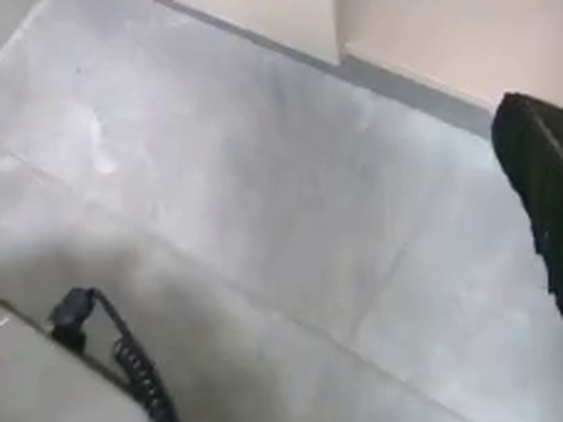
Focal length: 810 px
depth to the surface at <327, 386> (millimetres)	800
range to the grey floor tiles at <159, 188> (millimetres)	895
the surface at <398, 307> distance to camera (millimetres)	810
the surface at <104, 122> to the grey floor tiles at <159, 188> straight line (millimetres)	113
the surface at <542, 18> depth value (millimetres)	794
Distance (the surface at <398, 307>, the surface at <327, 386>) (millimetres)	101
true distance the surface at <416, 248> to the surface at <80, 75> (millimetres)	441
